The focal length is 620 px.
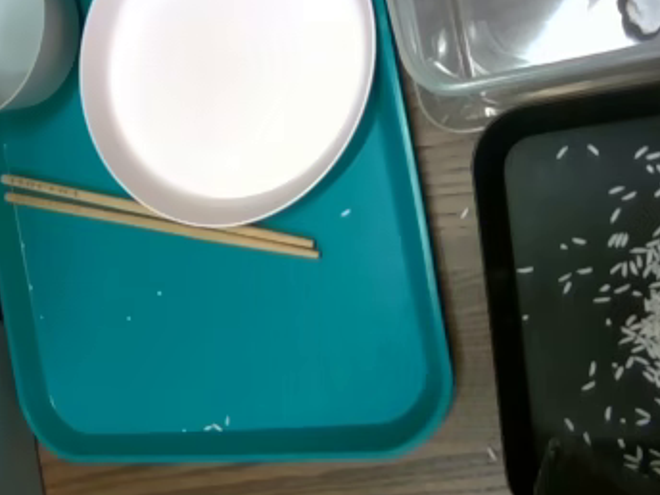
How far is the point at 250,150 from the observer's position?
1.159ft

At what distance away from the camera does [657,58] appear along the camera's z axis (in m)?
0.23

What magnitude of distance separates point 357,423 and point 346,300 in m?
0.07

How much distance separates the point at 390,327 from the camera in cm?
34.0

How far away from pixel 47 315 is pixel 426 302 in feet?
0.87

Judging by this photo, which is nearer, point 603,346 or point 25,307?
point 603,346

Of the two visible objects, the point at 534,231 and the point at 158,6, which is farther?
the point at 158,6

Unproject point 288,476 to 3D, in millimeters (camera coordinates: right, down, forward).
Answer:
(-25, 136, 372)

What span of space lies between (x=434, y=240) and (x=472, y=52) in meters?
0.09

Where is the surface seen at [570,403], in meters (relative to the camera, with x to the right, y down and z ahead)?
(0.113, 0.074, 0.316)

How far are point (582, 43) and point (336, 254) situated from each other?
153 millimetres

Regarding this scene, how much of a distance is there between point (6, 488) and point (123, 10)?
0.34 metres

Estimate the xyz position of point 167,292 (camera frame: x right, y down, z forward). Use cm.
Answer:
(-10.3, 2.8, 38.4)

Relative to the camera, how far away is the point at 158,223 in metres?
0.38

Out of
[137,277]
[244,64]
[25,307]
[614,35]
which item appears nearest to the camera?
[614,35]

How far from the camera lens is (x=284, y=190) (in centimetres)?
34.4

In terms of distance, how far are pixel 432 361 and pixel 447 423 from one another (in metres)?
0.04

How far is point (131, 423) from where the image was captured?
40.3cm

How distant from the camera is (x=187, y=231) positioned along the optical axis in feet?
1.22

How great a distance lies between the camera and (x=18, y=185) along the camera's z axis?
16.17 inches

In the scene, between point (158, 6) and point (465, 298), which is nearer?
point (465, 298)

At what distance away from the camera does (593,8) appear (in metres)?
0.29

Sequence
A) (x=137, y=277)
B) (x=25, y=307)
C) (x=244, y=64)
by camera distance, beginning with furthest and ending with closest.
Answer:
(x=25, y=307) > (x=137, y=277) > (x=244, y=64)
